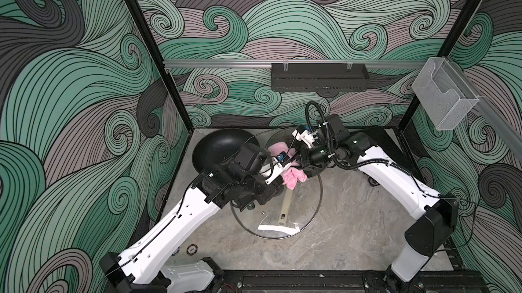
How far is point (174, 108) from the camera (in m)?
1.120
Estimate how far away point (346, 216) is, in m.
0.914
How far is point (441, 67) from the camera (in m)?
0.922
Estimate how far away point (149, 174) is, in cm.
92.4
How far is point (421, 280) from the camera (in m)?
0.754
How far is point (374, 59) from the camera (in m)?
0.975
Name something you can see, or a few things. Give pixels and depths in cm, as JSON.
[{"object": "black base rail", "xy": [370, 283], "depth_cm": 73.3}, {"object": "red poker chip", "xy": [191, 249], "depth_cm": 82.6}]
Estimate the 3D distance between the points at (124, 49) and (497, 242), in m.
1.408
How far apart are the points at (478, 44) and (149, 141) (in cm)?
130.0
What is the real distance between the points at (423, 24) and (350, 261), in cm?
94.2
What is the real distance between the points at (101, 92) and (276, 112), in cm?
73.1
